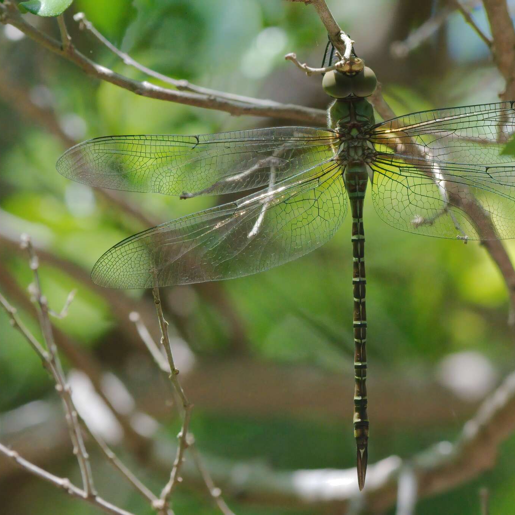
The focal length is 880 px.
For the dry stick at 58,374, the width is 0.2 cm.
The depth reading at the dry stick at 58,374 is 17.9 cm.
